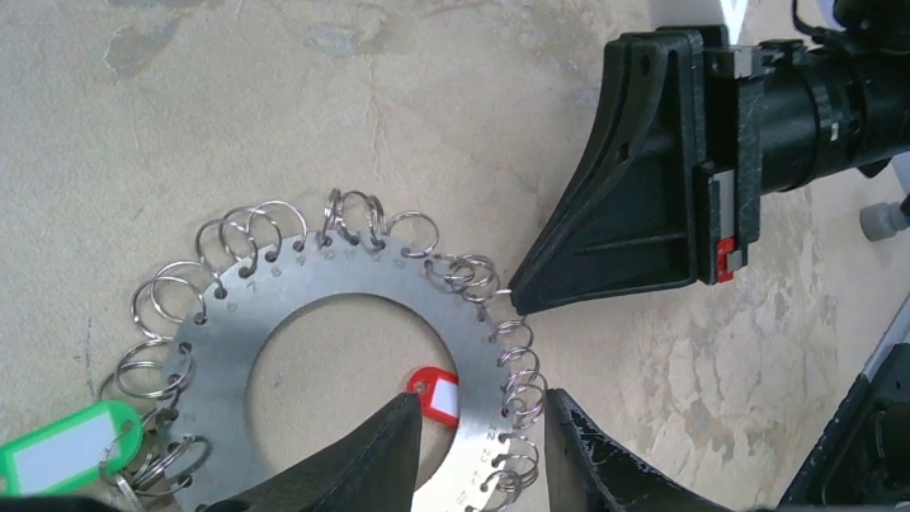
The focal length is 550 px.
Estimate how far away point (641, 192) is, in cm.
22.7
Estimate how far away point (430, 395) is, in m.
0.24
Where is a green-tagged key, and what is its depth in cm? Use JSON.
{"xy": [46, 464], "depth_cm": 16.3}
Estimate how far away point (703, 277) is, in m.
0.23
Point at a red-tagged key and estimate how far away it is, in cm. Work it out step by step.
Pixel: (434, 381)
Edge pixels: (433, 367), (433, 418)
Span in the image = 418 - 367 = 51 px
Real span ≈ 2.2 cm
Depth = focal length * real span / span in the image = 550 * 2.2 / 51 = 23.7 cm
